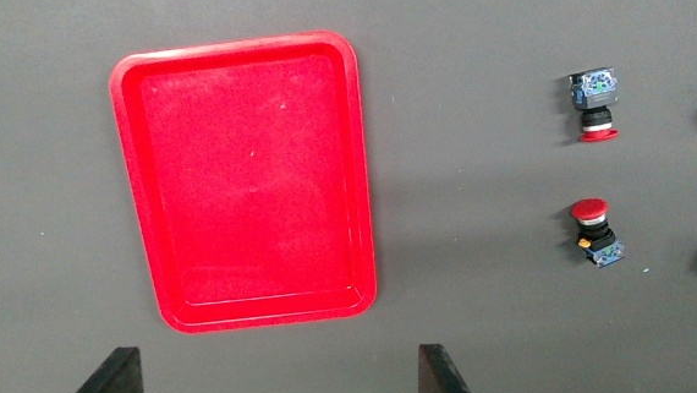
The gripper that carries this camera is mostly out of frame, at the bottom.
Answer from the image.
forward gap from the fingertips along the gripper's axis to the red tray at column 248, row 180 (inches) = 15.8
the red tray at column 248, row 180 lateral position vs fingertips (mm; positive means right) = -65
